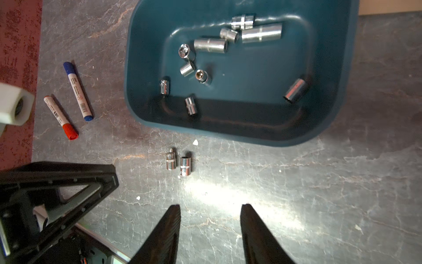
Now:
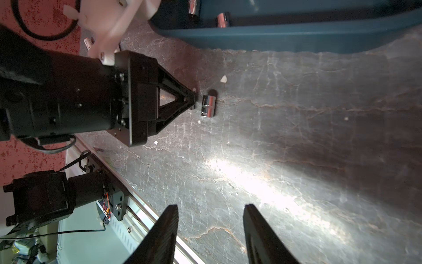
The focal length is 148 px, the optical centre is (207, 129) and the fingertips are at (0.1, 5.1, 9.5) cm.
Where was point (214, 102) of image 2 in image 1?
[190, 161]
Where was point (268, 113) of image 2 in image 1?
[232, 168]
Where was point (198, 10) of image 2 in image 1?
[168, 90]
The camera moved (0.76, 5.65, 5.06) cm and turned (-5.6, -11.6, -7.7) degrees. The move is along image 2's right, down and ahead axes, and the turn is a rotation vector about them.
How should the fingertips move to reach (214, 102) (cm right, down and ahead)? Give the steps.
Match in image 1: (190, 161)
Lens distortion: small, but non-square pixels can throw off triangulation
Depth ≈ 19.5 cm
Right of the camera ≈ 0.9 cm
Down from the camera ≈ -3.3 cm
From the fingertips = (right, down, depth) - fingertips = (0.9, -3.3, 19.5) - (0.1, 5.1, 9.5) = (0.8, -8.4, 10.0) cm
Between the fingers? no
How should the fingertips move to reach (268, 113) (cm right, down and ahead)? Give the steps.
Match in image 1: (232, 168)
Lens distortion: small, but non-square pixels can throw off triangulation
Depth ≈ 16.0 cm
Right of the camera = (x - centre x) * depth / focal length = (268 - 207) * 16.0 / 148 = 6.6 cm
Down from the camera = (y - centre y) * depth / focal length = (113 - 129) * 16.0 / 148 = -1.7 cm
From the fingertips = (right, down, depth) - fingertips = (6.6, -1.7, 16.0) - (0.1, 5.1, 9.5) = (6.5, -6.8, 6.5) cm
Between the fingers? no
